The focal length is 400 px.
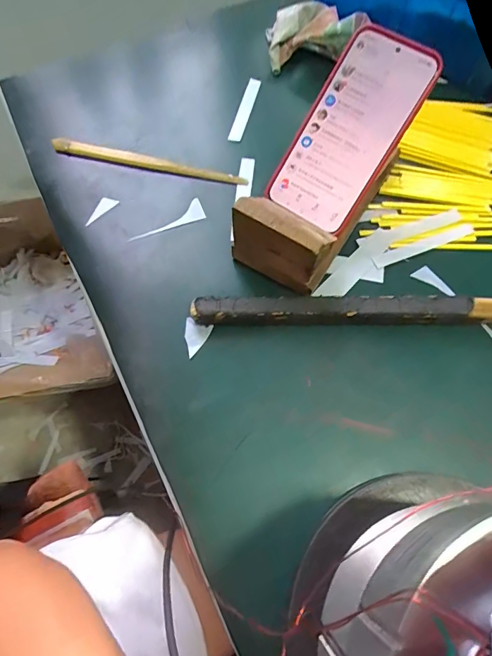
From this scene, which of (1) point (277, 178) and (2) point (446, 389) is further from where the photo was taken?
(1) point (277, 178)

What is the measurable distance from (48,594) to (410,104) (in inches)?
16.99

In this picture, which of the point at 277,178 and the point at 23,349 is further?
the point at 23,349

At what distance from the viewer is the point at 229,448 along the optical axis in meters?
0.301

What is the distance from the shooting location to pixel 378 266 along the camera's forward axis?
370 mm

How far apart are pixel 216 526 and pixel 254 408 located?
0.089 metres

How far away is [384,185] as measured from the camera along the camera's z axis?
1.346ft

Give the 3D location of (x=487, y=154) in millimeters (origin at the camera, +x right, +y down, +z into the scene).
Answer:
(263, -188, 431)

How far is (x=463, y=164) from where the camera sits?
425 mm

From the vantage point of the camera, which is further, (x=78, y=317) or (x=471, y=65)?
(x=78, y=317)

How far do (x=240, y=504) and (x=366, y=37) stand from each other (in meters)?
0.393

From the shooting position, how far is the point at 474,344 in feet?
1.102

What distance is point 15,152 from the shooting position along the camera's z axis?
676 mm

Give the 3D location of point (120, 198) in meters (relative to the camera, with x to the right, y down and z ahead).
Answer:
(-0.127, -0.130, 0.399)

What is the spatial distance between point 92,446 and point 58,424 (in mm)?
100

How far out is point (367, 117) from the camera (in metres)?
0.343

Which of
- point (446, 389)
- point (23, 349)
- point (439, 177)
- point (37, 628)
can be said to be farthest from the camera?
point (23, 349)

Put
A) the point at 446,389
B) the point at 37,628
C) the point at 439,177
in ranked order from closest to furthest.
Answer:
the point at 37,628
the point at 446,389
the point at 439,177

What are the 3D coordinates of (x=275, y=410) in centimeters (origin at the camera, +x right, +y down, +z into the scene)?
(2.4, 6.6, 31.6)

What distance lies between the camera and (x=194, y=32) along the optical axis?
67.6cm

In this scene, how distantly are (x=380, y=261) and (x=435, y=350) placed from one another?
0.097m

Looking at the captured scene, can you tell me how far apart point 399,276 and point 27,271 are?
2.834 feet

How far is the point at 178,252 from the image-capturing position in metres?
0.378
